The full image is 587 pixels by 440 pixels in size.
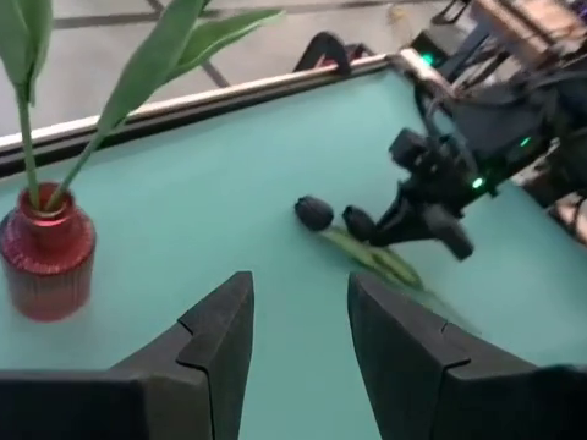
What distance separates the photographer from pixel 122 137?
1.359 feet

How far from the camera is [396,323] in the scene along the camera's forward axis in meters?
0.077

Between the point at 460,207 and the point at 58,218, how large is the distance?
0.378 meters

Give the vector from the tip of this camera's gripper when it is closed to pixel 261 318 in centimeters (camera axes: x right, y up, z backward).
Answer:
(-3.5, -7.5, -26.9)

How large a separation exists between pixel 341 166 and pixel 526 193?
0.388 metres

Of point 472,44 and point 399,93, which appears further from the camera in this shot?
point 472,44

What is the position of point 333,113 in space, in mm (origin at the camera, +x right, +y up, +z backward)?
(61, 167, -625)

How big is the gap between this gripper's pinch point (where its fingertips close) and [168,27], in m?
0.133

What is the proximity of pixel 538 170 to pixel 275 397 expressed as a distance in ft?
2.073

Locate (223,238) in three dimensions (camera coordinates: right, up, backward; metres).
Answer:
(-0.073, -0.020, -0.408)

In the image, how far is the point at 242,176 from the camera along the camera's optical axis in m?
0.467

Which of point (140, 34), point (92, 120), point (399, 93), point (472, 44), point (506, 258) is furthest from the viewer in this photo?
point (140, 34)

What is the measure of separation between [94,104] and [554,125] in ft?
5.287

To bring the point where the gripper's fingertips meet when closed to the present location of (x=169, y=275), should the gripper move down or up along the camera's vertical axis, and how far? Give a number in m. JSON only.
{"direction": "down", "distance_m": 0.031}

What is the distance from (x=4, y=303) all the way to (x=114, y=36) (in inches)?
74.35

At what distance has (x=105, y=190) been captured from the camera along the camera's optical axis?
1.236ft

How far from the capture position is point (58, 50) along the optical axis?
161.0 centimetres

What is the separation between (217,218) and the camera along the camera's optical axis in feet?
1.373

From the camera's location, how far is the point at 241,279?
0.097 meters

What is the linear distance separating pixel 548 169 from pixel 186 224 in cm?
62.4

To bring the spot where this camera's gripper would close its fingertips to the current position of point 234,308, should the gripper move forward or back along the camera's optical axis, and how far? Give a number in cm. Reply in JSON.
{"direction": "back", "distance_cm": 3.1}

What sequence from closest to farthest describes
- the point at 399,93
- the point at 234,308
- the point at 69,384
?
the point at 69,384 < the point at 234,308 < the point at 399,93

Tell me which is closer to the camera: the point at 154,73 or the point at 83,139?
the point at 154,73

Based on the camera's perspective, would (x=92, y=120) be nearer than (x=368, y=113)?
Yes

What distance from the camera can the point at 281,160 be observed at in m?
0.513

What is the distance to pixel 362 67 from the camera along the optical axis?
2.395 feet

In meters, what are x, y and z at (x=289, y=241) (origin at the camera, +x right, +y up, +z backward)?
(-0.006, -0.024, -0.446)
